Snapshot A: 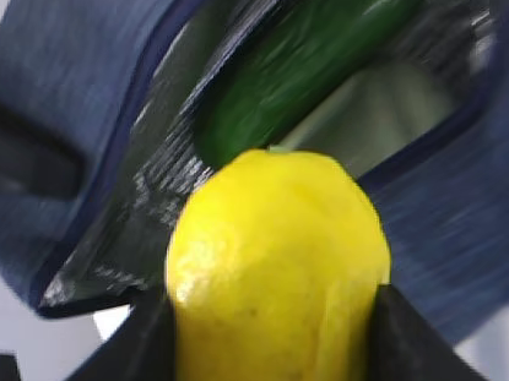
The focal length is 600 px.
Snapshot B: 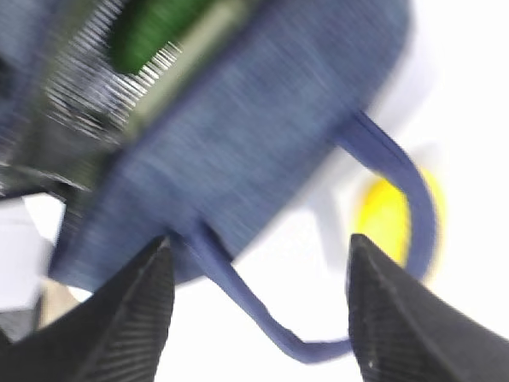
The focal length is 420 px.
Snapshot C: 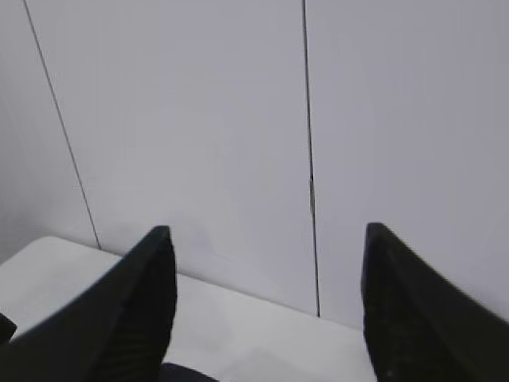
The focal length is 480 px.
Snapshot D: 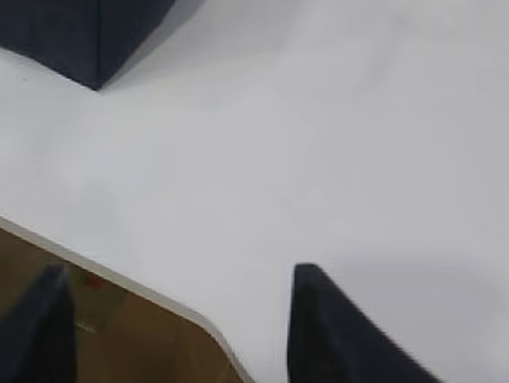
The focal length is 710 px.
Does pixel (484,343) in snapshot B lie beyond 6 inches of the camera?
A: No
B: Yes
A: No
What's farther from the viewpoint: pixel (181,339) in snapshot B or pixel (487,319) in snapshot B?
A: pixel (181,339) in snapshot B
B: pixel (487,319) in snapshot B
A: pixel (181,339) in snapshot B
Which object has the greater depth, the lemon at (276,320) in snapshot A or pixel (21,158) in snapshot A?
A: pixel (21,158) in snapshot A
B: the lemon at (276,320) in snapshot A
A: pixel (21,158) in snapshot A
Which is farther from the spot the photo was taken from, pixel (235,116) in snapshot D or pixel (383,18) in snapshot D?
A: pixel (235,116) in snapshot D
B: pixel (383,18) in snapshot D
B: pixel (383,18) in snapshot D
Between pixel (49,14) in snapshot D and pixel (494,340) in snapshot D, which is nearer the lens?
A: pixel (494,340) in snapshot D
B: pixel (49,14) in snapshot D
A: pixel (494,340) in snapshot D
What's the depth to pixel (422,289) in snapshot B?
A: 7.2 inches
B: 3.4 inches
B: 3.4 inches
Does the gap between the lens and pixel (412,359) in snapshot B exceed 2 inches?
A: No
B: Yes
B: Yes
